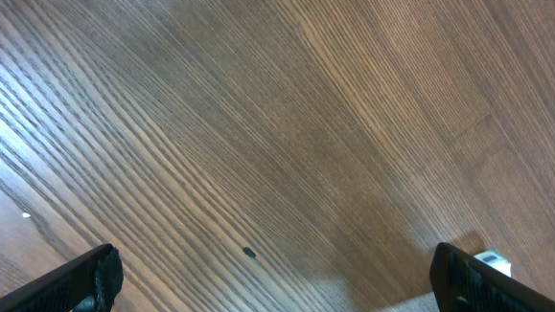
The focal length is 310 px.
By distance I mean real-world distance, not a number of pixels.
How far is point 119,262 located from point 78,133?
0.521 ft

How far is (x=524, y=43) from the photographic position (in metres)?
0.265

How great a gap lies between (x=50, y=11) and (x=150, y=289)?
0.215m

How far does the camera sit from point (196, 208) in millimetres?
246

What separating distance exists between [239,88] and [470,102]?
0.200 m

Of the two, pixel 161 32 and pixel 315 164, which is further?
pixel 315 164

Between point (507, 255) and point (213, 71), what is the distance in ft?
1.111

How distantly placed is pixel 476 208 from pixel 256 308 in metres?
0.227

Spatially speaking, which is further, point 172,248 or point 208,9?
point 172,248

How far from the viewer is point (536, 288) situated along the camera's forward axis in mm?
336

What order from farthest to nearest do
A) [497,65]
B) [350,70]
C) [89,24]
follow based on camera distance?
[497,65] → [350,70] → [89,24]

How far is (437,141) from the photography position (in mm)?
271

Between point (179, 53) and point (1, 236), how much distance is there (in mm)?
187

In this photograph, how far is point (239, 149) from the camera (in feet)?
0.791

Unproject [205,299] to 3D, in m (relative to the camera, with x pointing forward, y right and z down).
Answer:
(0.266, -0.061, 0.122)

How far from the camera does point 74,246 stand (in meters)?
0.236

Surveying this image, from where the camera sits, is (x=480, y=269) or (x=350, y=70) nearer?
(x=480, y=269)

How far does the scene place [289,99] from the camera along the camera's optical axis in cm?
23.9

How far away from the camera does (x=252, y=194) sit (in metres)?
0.252

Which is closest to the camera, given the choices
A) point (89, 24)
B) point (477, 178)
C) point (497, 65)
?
point (89, 24)

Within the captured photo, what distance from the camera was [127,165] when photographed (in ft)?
0.750

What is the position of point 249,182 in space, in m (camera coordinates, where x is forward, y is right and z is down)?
(0.249, -0.022, 0.021)

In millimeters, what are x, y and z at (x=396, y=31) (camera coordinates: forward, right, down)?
(242, 93, -98)
